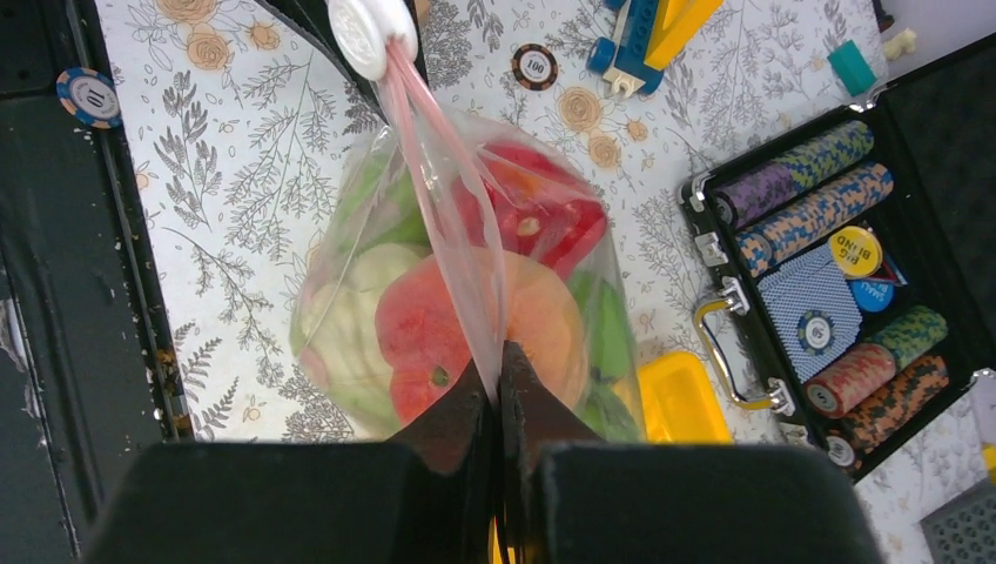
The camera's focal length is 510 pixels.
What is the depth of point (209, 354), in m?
0.342
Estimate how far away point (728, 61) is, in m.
0.476
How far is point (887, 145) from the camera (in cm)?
46.4
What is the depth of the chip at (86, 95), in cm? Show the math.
Real span ≈ 4.1 cm
Opposite edges: (77, 67), (97, 127)
Span in the image = √((97 − 77)² + (127 − 67)²) = 63 px
Distance from the camera = focal length × real span / span in the image = 510 × 4.1 / 63 = 33.2 cm
